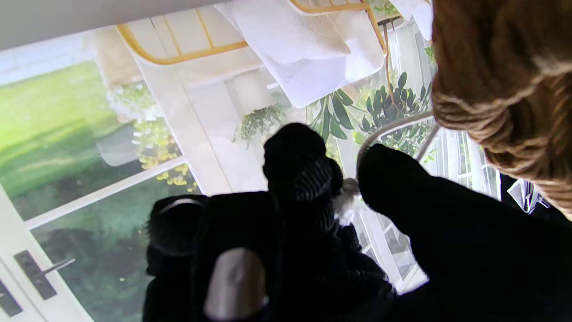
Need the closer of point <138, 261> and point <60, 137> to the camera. It looks like point <60, 137> is nearer.
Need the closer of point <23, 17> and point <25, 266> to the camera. It looks like point <23, 17> is nearer.
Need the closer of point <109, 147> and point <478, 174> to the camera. It looks like point <109, 147> is nearer.
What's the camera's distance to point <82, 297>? Close to 349 millimetres.
